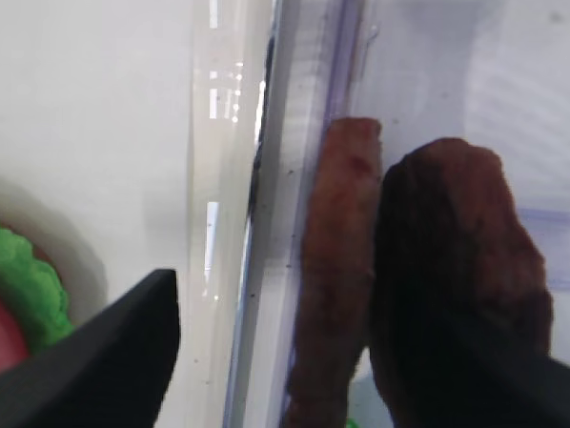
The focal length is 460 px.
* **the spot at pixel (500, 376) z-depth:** 7.1 cm.
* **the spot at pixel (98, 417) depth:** 7.3 cm.
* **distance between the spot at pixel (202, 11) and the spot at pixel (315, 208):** 9.5 cm.
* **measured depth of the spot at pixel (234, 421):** 21.6 cm.
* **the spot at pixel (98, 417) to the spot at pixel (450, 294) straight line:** 7.2 cm.
